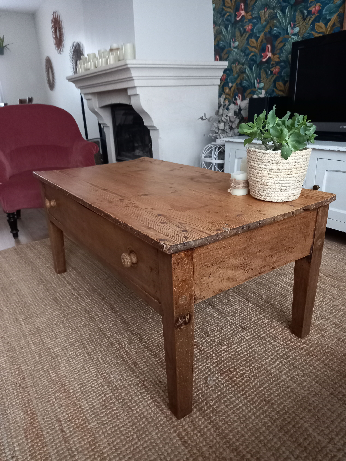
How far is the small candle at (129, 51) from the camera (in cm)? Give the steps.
Edges: (128, 43), (129, 59)
Actual size ~ 13.0 cm
Apparent size = sqrt((129 - 128)**2 + (59 - 43)**2) = 16 px
Focal length ~ 330 px
Distance = focal length * actual size / apparent size = 330 * 13.0 / 16 = 268.1 cm
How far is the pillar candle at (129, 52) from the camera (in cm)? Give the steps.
Edges: (128, 43), (129, 59)
Actual size ~ 13.0 cm
Apparent size = sqrt((129 - 128)**2 + (59 - 43)**2) = 16 px
Distance = focal length * actual size / apparent size = 330 * 13.0 / 16 = 268.1 cm
